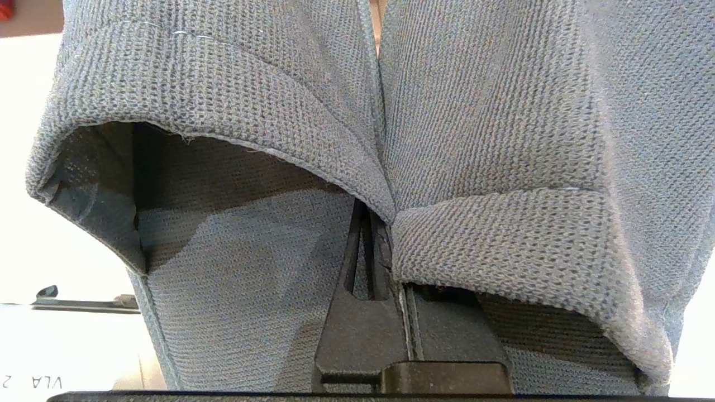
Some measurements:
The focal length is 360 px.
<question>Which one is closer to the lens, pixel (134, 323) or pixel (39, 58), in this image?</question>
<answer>pixel (134, 323)</answer>
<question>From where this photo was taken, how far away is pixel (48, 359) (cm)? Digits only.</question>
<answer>36.3</answer>
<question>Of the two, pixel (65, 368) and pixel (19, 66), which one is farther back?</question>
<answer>pixel (19, 66)</answer>
